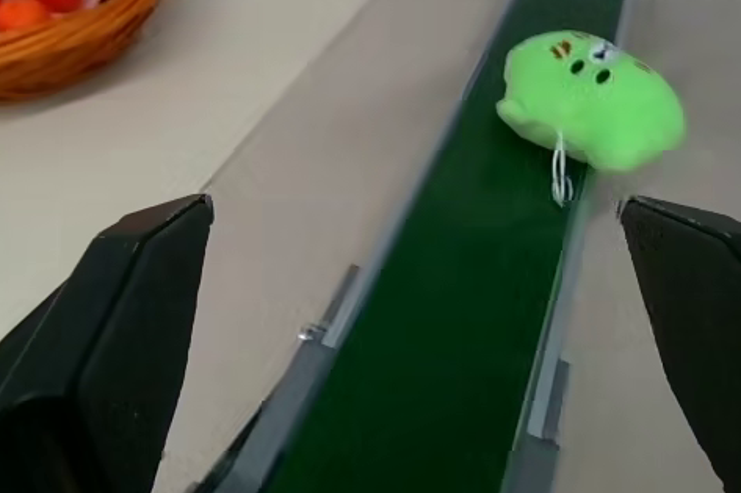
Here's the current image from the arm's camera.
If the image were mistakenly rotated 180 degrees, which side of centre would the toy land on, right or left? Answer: Left.
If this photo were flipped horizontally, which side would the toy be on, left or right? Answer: Left.
